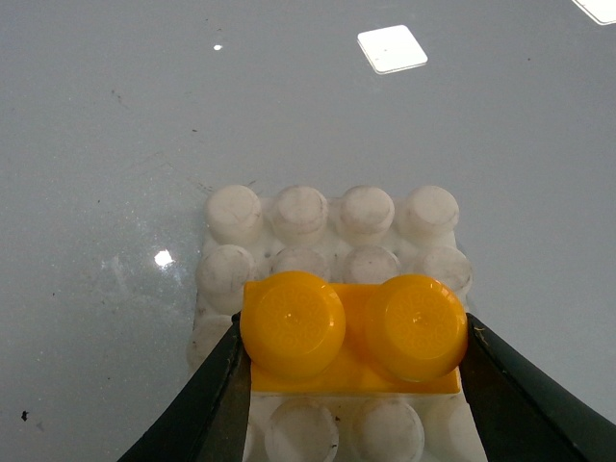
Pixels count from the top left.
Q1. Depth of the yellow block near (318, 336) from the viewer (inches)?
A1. 3.4 in

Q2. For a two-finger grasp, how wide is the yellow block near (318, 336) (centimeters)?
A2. 2.8 cm

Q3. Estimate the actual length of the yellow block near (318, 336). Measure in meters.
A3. 0.052 m

